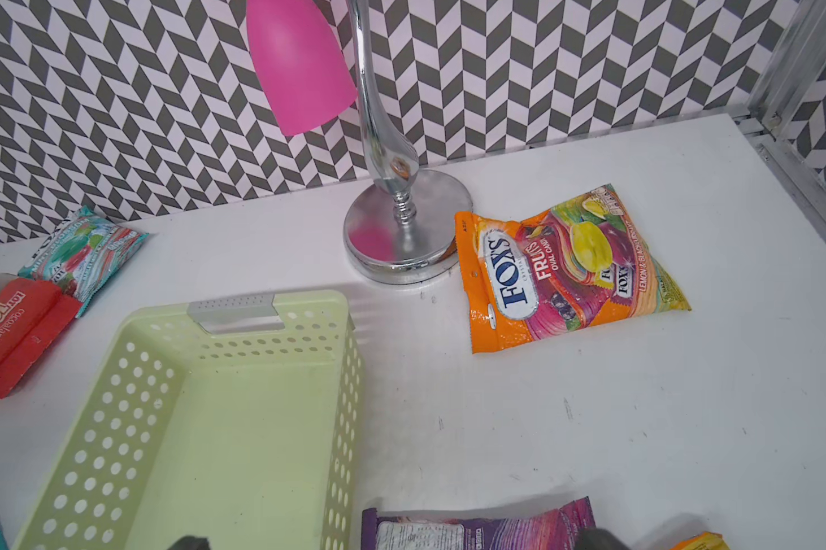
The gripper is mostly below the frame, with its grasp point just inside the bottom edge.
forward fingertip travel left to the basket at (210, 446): 7.8 inches.
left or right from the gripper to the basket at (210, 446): Left.
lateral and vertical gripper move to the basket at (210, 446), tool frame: Left: 5.8 inches; down: 6.0 inches.
